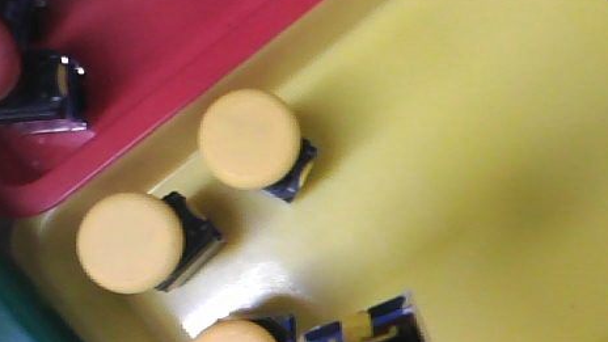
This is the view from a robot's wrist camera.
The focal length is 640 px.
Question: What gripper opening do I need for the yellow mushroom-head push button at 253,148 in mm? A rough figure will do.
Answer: 38 millimeters

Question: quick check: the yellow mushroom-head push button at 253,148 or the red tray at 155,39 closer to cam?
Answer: the yellow mushroom-head push button

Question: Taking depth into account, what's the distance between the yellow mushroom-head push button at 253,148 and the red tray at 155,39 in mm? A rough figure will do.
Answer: 116 millimeters

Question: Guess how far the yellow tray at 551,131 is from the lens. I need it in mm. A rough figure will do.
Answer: 322 millimeters

